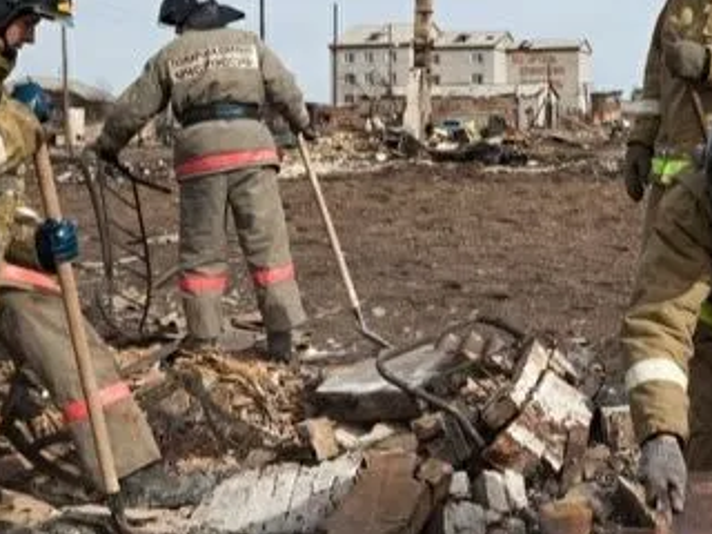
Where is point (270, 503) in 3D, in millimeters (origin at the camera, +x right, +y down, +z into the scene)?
(-335, 931, 5193)

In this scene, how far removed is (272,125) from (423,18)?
910 inches

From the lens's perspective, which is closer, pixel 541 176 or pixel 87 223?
pixel 87 223

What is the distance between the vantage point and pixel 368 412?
5.91 meters

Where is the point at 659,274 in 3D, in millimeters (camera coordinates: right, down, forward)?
(821, 21, 3520)

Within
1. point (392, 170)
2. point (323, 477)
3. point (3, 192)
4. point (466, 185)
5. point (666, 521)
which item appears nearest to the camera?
point (666, 521)

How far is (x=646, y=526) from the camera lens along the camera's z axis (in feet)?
15.3

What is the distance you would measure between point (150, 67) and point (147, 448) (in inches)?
102

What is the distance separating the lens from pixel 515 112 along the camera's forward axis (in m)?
40.1

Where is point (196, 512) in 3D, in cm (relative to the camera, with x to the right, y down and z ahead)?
(-62, 96, 519)

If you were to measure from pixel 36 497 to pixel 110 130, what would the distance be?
231 centimetres

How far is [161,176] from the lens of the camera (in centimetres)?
2273

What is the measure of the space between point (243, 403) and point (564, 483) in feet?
5.98

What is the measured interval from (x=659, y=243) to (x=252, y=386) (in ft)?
10.9

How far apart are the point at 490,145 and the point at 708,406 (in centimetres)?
2052

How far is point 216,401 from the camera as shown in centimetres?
633

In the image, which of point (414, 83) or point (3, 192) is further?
point (414, 83)

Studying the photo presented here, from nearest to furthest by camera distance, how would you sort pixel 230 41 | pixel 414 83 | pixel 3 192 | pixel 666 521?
pixel 666 521 → pixel 3 192 → pixel 230 41 → pixel 414 83

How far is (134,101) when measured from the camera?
705 cm

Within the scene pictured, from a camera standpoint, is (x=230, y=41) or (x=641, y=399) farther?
(x=230, y=41)

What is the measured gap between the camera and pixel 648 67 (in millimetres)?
5571

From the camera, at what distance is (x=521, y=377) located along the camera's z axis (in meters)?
5.49

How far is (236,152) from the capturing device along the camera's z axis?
6.98 meters
